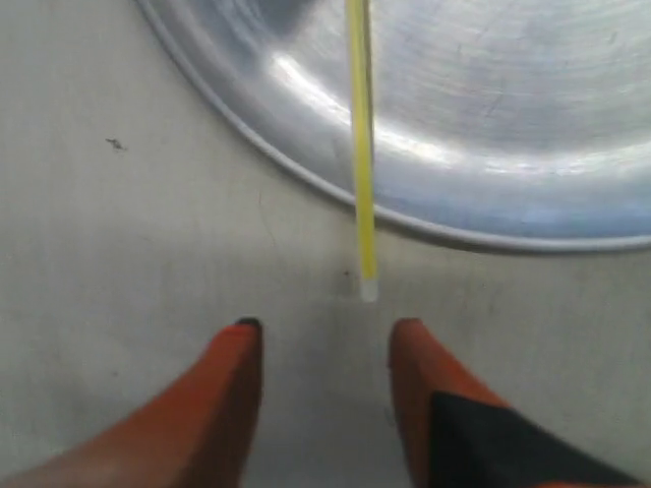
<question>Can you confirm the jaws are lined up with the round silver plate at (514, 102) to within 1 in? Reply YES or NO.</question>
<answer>NO</answer>
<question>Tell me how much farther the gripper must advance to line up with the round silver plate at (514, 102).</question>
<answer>43 mm</answer>
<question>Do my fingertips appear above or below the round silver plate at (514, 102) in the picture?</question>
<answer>below</answer>
